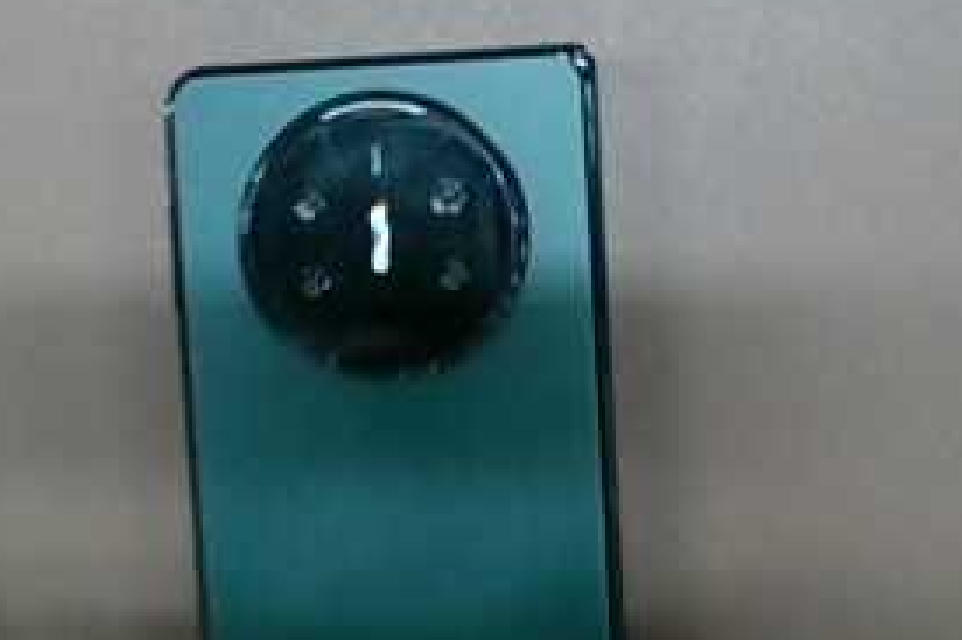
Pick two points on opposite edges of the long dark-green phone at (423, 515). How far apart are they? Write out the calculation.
Physical size ~ 6.6 cm
Edges: (195, 528), (614, 505)
Apparent size = sqrt((614 - 195)**2 + (528 - 505)**2) = 420 px
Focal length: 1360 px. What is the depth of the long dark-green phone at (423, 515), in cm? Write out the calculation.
Depth = focal length * physical size / apparent size = 1360 * 6.6 / 420 = 21.4 cm
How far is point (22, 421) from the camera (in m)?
0.236
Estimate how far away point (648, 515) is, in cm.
23.2
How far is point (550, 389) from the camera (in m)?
0.208
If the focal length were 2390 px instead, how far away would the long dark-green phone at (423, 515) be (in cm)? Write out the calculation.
Depth = focal length * physical size / apparent size = 2390 * 6.6 / 420 = 37.6 cm
